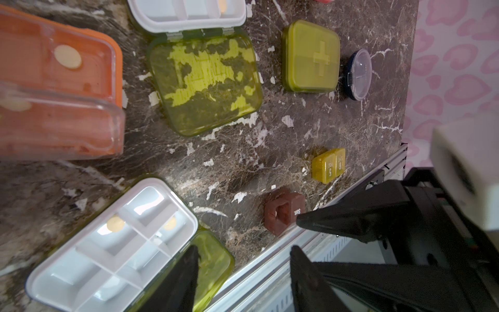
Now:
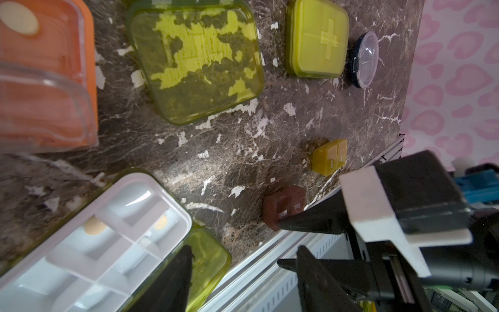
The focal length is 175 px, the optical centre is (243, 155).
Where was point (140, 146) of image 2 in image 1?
[154, 155]
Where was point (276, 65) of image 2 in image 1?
[273, 83]
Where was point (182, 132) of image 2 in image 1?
[190, 143]
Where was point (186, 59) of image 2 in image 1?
[194, 81]
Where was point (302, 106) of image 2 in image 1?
[299, 118]
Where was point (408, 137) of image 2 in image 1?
[411, 146]
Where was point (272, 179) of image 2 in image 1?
[273, 186]
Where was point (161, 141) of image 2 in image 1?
[171, 151]
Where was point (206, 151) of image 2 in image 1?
[211, 160]
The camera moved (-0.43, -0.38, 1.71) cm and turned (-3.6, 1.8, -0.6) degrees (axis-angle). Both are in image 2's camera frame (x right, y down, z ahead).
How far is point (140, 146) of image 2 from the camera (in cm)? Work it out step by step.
In image 1: (154, 155)
Lens distortion: small
Corrected for the turn = (154, 155) rotated by (3.6, -1.8, 0.6) degrees = (147, 143)
Shift in x = 147 - 140 = 7 px, too small to triangulate
Depth by eye ≈ 12.4 cm
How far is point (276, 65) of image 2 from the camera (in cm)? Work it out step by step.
In image 1: (273, 83)
Lens distortion: small, but non-square pixels can throw off triangulation
Depth by eye ≈ 18.5 cm
